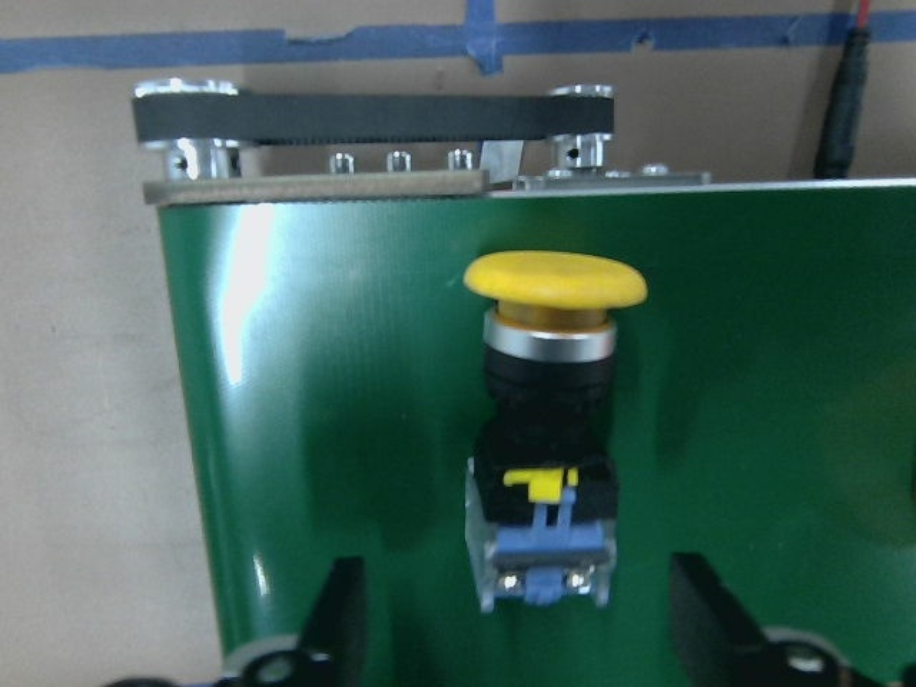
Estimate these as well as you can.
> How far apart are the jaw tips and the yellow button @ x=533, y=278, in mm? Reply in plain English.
The gap from the gripper tips to the yellow button @ x=533, y=278 is around 74 millimeters.
